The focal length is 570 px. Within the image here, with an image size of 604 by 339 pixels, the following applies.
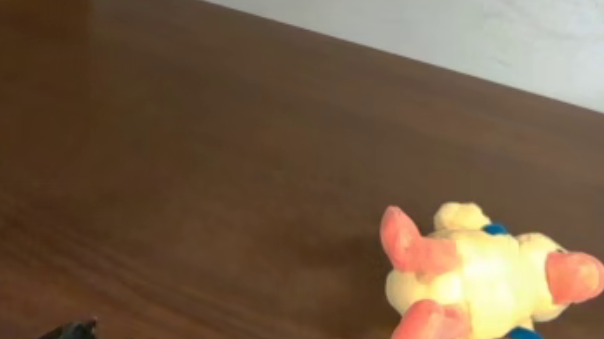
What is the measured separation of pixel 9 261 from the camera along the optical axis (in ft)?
1.092

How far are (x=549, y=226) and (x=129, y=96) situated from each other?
35.5 cm

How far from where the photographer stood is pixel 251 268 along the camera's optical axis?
34.3 centimetres

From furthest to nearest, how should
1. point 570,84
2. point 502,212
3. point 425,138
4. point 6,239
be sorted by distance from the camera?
1. point 570,84
2. point 425,138
3. point 502,212
4. point 6,239

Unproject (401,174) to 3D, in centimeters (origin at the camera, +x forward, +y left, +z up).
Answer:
(43.8, -7.9, -0.4)

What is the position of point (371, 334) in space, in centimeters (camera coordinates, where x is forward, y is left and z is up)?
(30.9, -3.9, -9.0)

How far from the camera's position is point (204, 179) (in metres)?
0.409

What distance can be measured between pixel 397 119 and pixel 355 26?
0.177m

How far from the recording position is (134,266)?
33.7 cm

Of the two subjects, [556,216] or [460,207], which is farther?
[556,216]

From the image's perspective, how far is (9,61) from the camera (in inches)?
20.56

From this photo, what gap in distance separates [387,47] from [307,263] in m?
0.358

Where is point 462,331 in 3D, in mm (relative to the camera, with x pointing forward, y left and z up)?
(259, -75, -76)

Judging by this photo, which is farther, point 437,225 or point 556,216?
point 556,216

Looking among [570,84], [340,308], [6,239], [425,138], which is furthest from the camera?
[570,84]

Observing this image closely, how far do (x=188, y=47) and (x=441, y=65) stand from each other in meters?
0.271

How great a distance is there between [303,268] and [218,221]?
67mm

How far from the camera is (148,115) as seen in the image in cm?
47.2

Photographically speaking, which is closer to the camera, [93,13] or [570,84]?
[570,84]

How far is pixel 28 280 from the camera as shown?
1.061ft

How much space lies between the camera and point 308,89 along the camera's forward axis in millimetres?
539

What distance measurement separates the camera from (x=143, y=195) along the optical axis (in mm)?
389

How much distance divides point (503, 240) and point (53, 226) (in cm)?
26.3
